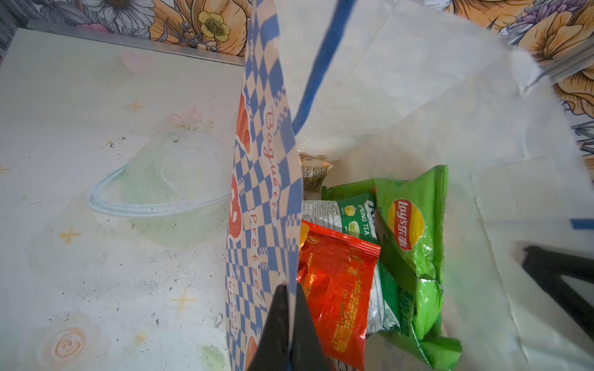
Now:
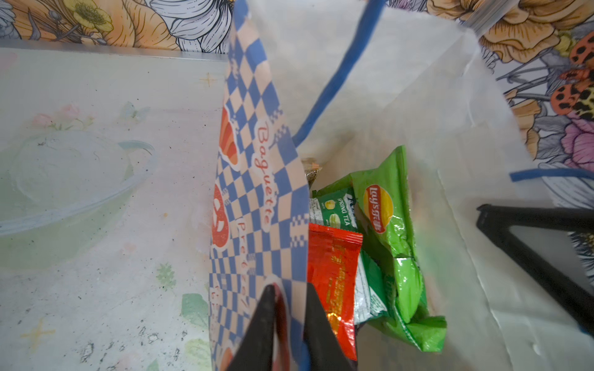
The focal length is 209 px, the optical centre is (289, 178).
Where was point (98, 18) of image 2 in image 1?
[220, 31]
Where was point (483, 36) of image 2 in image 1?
[556, 84]
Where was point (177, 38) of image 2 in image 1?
hidden
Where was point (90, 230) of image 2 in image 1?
[215, 221]
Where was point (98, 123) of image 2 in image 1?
[217, 127]
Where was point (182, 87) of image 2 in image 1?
hidden
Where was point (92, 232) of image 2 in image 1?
[217, 223]
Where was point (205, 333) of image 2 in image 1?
hidden
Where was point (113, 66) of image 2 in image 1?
[226, 74]
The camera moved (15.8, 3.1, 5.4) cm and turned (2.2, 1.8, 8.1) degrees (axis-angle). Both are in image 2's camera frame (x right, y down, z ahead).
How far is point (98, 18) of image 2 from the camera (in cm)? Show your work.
Same point in image 1: (220, 31)
Lens distortion: small, but non-square pixels can throw off triangulation
Depth ≈ 38.4 cm
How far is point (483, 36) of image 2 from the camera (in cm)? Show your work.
Same point in image 1: (556, 84)
Lens distortion: small, but non-square pixels can throw off triangulation
Depth ≈ 53.1 cm
